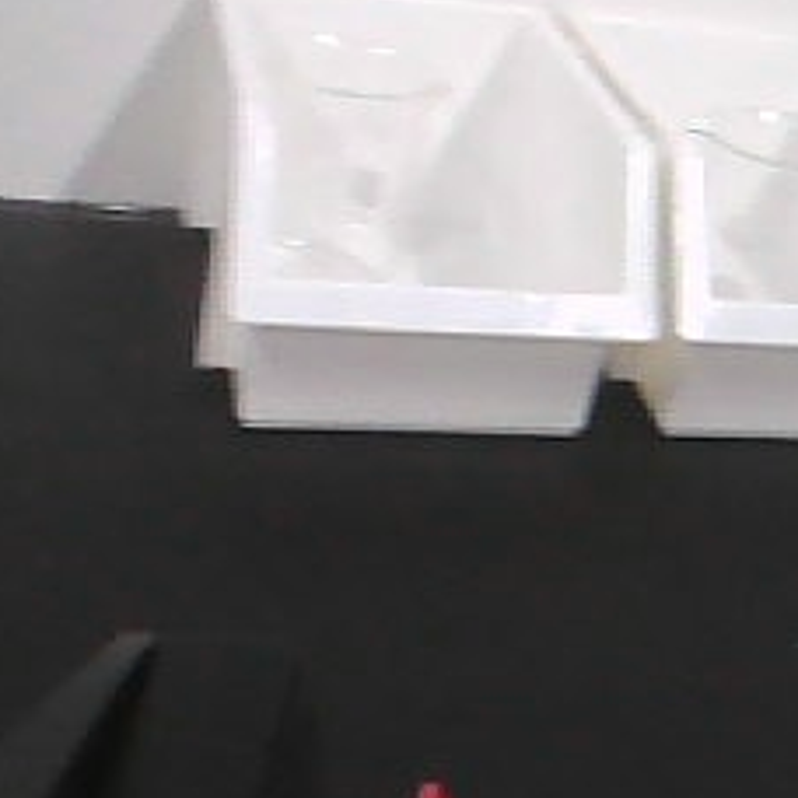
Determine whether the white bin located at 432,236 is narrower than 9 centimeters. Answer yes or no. no
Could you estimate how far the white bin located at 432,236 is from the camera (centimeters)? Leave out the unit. 76
